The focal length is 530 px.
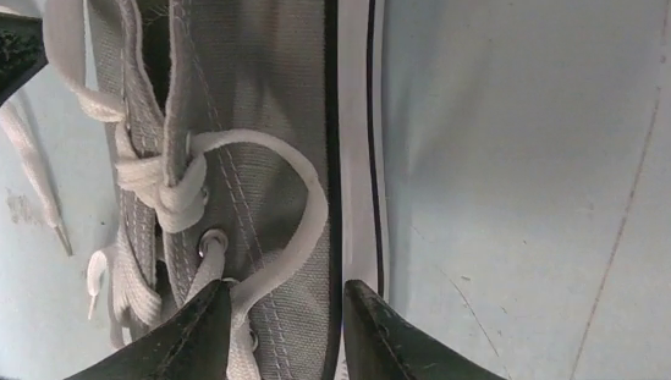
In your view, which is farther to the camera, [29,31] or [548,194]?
[29,31]

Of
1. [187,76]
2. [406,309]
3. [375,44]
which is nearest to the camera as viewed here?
[187,76]

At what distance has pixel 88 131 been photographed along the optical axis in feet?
0.764

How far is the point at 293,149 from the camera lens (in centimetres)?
13.5

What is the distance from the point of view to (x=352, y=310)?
0.121m

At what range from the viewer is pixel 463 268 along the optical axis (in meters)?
0.157

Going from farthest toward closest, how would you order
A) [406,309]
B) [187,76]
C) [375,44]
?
[406,309]
[375,44]
[187,76]

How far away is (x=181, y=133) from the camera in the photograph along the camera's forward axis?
4.92 inches

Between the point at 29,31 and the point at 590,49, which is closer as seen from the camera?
the point at 590,49

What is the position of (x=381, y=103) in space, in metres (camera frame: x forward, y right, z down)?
(0.158, 0.013, -0.025)

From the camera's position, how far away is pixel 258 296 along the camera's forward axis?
141 mm

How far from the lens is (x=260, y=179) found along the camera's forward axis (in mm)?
142

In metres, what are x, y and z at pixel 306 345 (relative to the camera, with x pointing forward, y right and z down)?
(0.157, -0.009, 0.047)

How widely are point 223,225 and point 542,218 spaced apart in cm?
8.6

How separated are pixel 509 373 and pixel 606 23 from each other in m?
0.097

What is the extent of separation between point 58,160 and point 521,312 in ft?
0.722

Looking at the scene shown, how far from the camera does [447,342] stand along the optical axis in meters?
0.165

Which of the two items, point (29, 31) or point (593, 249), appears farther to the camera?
point (29, 31)

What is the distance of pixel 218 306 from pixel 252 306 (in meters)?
0.024

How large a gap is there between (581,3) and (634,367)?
0.092 metres

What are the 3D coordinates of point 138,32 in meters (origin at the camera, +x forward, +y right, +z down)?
(0.123, -0.046, -0.037)

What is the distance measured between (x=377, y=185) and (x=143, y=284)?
0.076m

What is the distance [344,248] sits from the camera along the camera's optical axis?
14.5 cm
